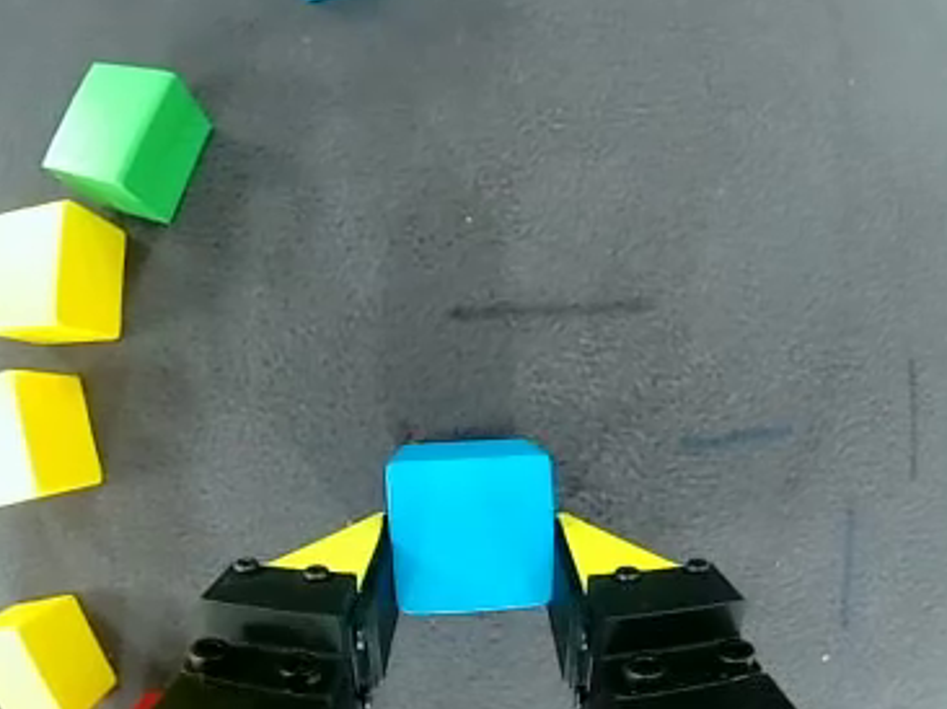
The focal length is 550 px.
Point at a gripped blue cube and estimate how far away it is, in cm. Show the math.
Pixel: (472, 503)
Endpoints: (391, 527), (552, 527)
Apparent span = 552 − 391 = 161 px
Actual span ≈ 2.9 cm
Distance from the camera = focal length × actual span ÷ apparent span = 550 × 2.9 ÷ 161 = 9.9 cm
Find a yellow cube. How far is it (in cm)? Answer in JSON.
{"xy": [53, 262], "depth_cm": 9.3}
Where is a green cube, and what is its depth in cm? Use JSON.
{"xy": [133, 128], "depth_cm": 10.0}
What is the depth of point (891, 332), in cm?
14.3
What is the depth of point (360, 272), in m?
0.130
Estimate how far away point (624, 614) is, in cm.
7.0
